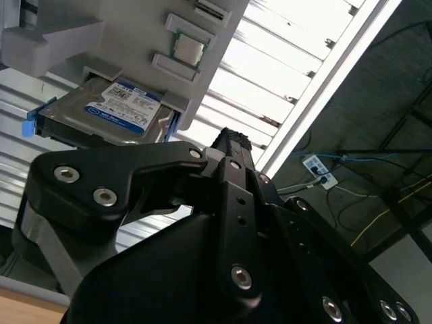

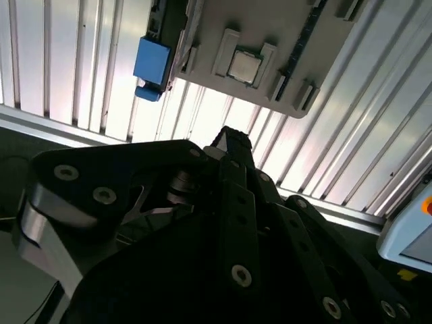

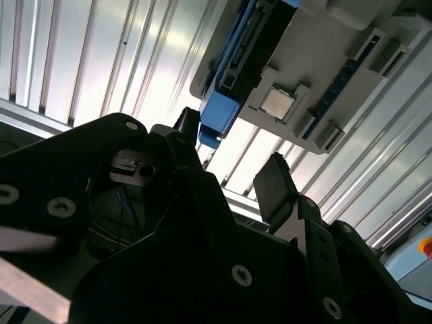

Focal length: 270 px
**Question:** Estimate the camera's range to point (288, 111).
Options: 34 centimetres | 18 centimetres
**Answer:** 34 centimetres

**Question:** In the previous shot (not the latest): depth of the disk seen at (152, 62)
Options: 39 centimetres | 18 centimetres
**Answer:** 18 centimetres

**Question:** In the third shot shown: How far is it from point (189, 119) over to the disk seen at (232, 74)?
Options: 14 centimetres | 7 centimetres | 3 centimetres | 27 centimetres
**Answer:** 7 centimetres

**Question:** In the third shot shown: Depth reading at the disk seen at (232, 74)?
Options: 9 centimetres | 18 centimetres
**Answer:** 18 centimetres

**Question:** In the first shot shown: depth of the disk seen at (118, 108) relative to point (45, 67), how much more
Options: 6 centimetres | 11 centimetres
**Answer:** 6 centimetres

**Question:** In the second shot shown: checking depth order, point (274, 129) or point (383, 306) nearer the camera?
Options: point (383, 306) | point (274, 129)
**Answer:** point (383, 306)

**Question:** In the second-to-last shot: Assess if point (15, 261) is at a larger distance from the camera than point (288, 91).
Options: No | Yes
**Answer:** Yes

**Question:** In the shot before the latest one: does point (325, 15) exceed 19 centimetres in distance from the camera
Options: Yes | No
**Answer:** Yes

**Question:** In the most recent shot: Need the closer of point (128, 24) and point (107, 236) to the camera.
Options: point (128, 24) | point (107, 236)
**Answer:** point (128, 24)

